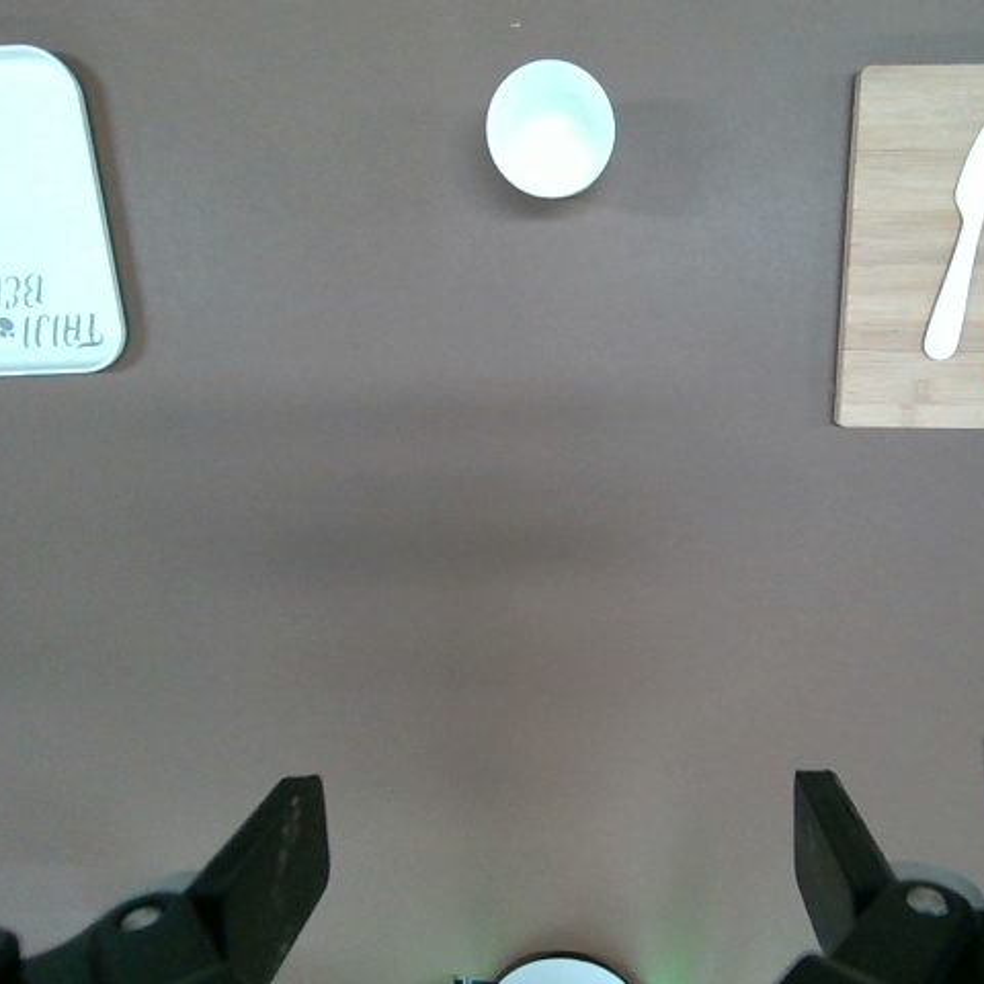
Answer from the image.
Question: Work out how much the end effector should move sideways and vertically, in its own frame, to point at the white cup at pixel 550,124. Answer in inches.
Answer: Left by 0.9 inches; up by 9.8 inches

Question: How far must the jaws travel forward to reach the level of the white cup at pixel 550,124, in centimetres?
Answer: 35.7 centimetres

